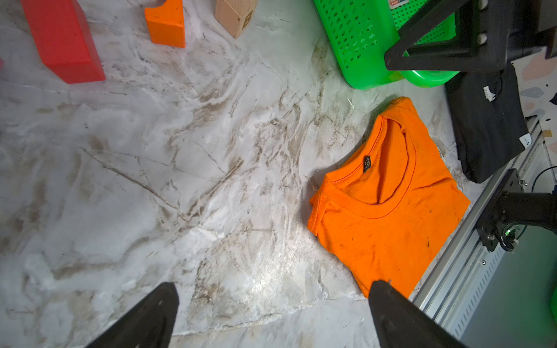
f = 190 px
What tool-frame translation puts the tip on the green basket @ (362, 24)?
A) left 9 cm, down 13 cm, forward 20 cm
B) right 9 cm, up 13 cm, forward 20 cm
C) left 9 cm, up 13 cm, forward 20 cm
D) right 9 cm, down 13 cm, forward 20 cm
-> B
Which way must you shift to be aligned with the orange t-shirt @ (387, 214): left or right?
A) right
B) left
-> A
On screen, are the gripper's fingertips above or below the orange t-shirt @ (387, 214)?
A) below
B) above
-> A
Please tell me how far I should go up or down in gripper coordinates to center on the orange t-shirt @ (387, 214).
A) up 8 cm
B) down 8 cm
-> B
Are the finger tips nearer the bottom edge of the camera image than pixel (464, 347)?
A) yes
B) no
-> B
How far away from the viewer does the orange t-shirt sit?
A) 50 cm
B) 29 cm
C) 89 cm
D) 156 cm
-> B
